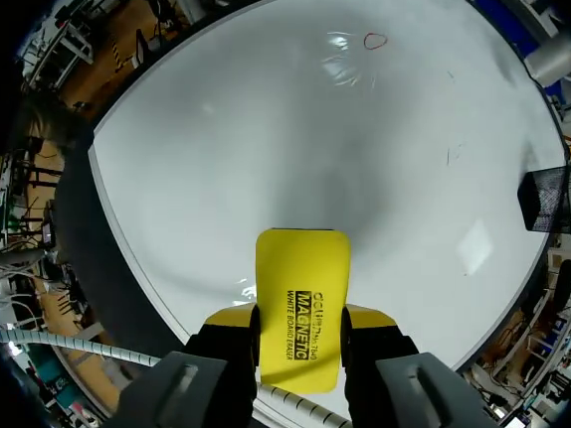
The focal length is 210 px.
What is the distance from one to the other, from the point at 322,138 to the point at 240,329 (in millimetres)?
157

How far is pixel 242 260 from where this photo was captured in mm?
177

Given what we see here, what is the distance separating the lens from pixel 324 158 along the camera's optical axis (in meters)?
0.172

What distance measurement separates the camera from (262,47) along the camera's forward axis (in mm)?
176

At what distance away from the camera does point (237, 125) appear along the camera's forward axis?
0.582 ft

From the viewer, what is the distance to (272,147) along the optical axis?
17.5cm

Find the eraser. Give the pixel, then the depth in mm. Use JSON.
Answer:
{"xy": [302, 272], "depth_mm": 101}

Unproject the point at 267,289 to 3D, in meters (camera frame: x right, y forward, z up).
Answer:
(-0.010, 0.102, -0.038)

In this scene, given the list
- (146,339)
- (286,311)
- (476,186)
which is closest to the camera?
(286,311)

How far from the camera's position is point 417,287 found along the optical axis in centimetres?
16.6

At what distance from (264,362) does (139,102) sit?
0.968 feet

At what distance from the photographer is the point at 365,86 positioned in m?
0.169

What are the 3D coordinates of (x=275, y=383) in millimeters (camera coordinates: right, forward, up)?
(-9, 98, -104)

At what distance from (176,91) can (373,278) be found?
281 mm

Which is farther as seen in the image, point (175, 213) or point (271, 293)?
point (175, 213)

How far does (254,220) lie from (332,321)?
106mm

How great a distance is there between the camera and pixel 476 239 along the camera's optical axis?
0.160 m

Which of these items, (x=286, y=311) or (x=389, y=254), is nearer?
(x=286, y=311)
